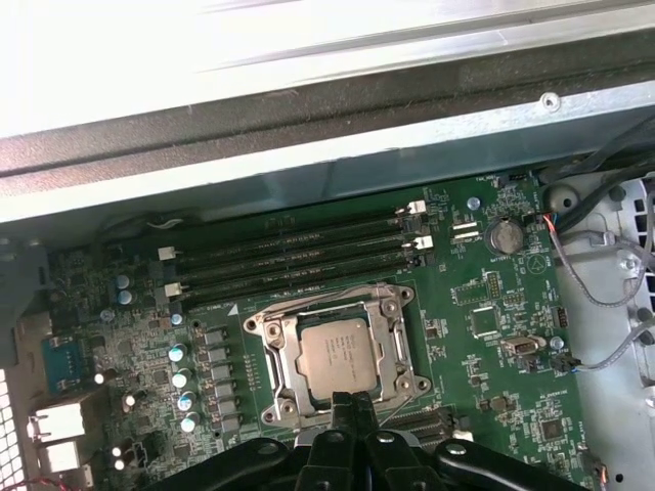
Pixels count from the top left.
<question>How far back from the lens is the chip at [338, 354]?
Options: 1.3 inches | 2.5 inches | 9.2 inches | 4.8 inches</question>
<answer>9.2 inches</answer>
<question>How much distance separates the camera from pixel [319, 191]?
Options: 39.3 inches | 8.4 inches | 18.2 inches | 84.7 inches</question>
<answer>8.4 inches</answer>
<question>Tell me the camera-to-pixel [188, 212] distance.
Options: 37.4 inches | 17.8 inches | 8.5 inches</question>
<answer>8.5 inches</answer>
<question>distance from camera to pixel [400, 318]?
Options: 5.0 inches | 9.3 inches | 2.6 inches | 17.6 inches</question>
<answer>9.3 inches</answer>
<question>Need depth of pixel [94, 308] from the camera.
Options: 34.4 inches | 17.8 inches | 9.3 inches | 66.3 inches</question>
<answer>9.3 inches</answer>
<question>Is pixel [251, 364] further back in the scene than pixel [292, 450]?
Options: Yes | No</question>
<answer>Yes</answer>
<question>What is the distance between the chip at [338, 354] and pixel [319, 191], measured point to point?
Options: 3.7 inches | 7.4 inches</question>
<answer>3.7 inches</answer>
